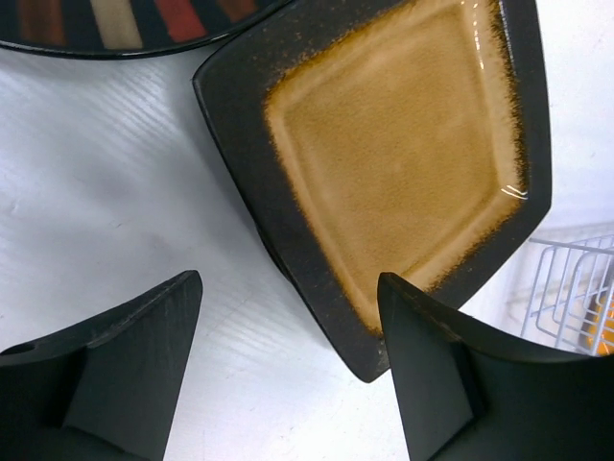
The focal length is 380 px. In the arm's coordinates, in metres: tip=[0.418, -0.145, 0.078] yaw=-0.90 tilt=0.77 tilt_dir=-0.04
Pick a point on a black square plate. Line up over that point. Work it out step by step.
Black square plate: at (233, 84)
Where the gripper would land: (232, 237)
Error right in the picture ≈ -0.009 m
Error up in the picture ≈ 0.074 m
Picture right, in the arm's axes = (cos(yaw), sin(yaw)) = (cos(-0.90), sin(-0.90)) = (0.622, -0.783)
Picture up, in the arm's axes = (-sin(yaw), cos(yaw)) = (0.783, 0.622)
Move = error right × picture right + error up × picture up = -0.009 × (0.622, -0.783) + 0.074 × (0.783, 0.622) = (0.052, 0.053) m
New position = tip + move = (0.418, -0.145) + (0.052, 0.053) = (0.470, -0.092) m
Length of the move = √(0.052² + 0.053²) = 0.074 m
Lined up before moving (within 0.02 m)? 0.074 ≥ 0.02, so no
